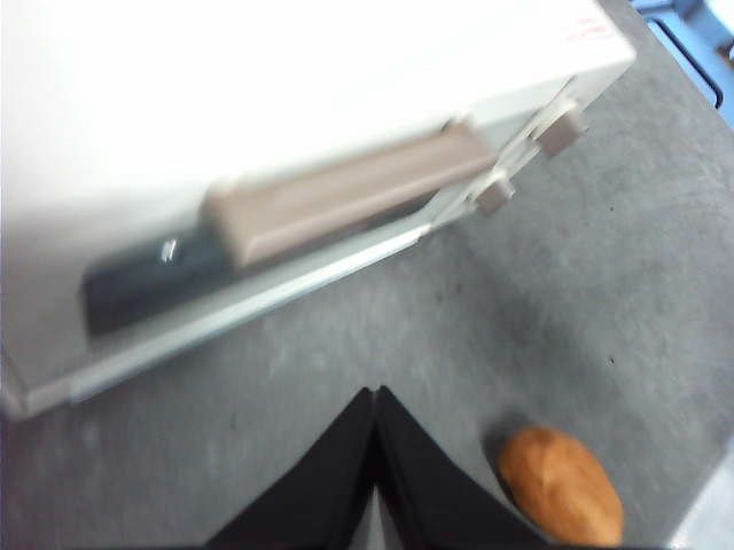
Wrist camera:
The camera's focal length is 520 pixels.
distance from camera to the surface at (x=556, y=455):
36.2 cm
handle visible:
yes
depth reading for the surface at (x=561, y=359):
46.8 cm
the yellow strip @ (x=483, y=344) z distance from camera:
not in the image
